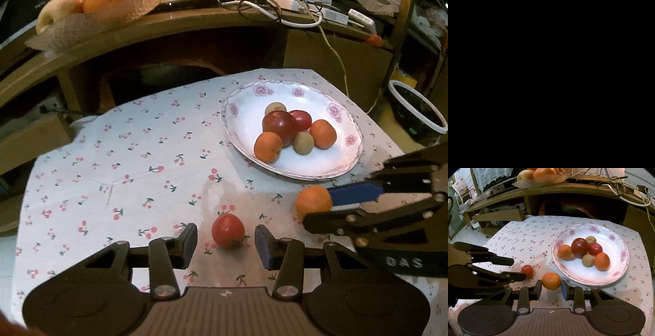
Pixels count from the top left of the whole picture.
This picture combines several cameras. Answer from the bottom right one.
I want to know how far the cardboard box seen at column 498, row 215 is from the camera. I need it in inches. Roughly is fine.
17
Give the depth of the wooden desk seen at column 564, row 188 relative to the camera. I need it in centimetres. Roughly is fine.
25
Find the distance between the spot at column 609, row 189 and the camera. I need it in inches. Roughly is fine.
8
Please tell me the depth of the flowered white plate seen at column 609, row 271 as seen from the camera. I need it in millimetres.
176
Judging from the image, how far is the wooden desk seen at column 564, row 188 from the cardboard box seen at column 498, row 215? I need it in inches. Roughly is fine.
15
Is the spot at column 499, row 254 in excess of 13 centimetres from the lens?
Yes
